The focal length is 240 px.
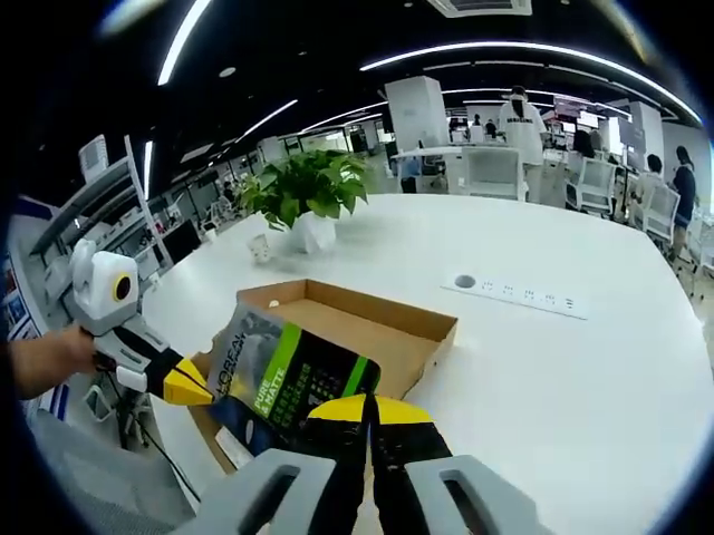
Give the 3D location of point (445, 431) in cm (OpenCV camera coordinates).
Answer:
(8.7, 16.2, 22.0)

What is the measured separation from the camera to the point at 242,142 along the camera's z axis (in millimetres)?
5124

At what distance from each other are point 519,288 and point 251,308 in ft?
1.40

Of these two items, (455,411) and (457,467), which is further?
(455,411)

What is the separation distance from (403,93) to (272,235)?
5020 millimetres

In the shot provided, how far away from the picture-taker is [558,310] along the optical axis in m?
0.30

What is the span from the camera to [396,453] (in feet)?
0.20

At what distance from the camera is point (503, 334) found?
0.31m

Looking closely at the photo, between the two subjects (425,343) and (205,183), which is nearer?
(425,343)

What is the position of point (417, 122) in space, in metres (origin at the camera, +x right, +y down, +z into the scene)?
(1.055, -3.534, 4.032)

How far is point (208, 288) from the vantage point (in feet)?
2.25

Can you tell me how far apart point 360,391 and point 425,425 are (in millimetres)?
56

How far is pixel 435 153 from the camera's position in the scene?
2778mm

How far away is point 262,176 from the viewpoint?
1.621ft

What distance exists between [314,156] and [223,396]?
589 mm

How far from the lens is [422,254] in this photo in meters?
0.54

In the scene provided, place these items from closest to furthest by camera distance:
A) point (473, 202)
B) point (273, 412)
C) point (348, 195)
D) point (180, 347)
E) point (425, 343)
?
1. point (273, 412)
2. point (425, 343)
3. point (180, 347)
4. point (348, 195)
5. point (473, 202)

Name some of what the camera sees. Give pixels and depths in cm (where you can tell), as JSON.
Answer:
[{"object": "broad white table", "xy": [580, 369]}, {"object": "potted plant", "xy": [305, 195], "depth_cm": 55.6}, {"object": "inset socket strip", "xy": [515, 298], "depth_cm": 35.8}]
